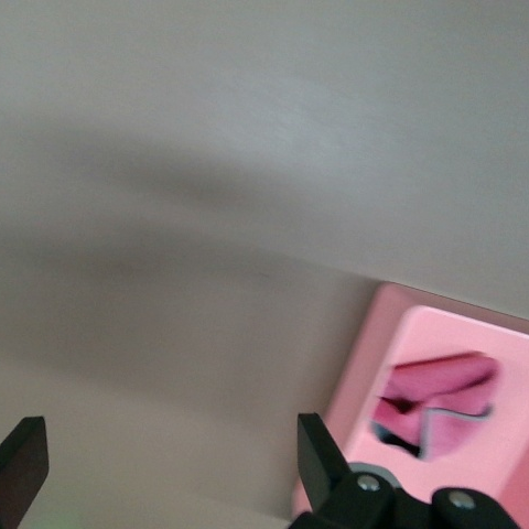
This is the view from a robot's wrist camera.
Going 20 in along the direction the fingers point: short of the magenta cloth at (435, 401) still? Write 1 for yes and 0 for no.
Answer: 0
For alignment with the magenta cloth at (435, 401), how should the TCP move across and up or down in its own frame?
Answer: Right 0.274 m, down 0.126 m.
